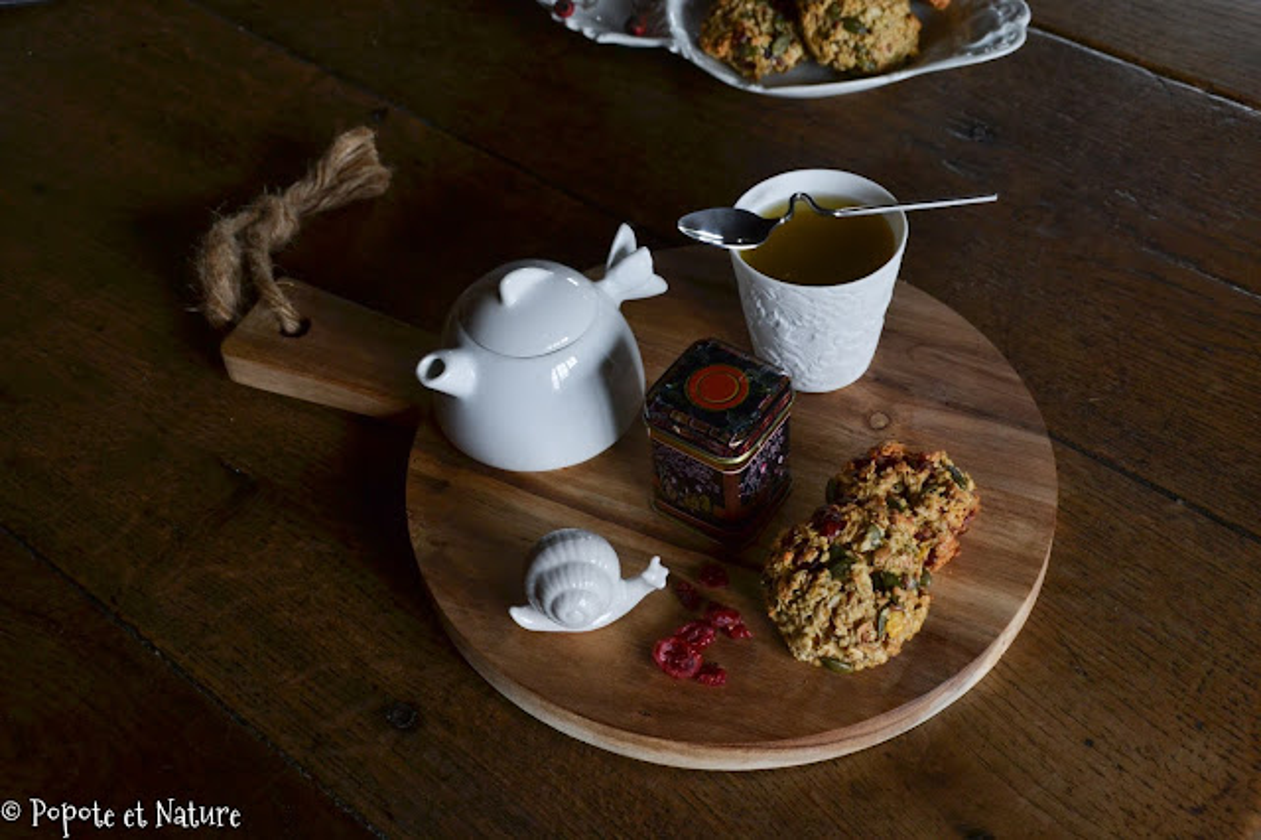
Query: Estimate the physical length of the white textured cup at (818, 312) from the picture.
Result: 9.2cm.
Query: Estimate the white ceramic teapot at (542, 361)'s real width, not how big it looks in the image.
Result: 8.5cm.
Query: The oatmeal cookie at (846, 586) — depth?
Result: 67.8cm.
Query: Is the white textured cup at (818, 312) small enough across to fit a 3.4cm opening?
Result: No.
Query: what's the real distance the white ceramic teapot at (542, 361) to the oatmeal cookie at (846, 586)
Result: 15.1cm.
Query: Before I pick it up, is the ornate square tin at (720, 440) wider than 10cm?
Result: No.
